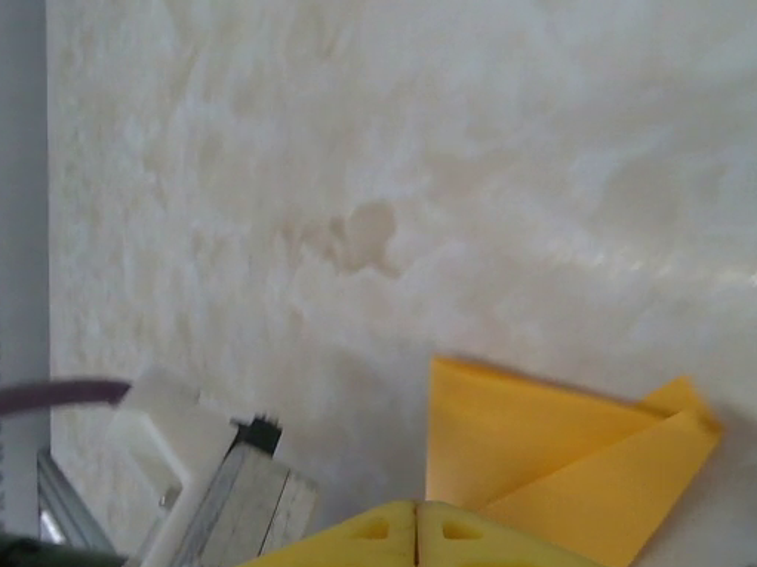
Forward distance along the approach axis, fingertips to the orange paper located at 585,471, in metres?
0.049 m ahead.
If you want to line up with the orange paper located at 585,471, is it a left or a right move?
Right, I think.
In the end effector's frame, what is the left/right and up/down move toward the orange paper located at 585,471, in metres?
Shift 0.044 m right and 0.031 m down.
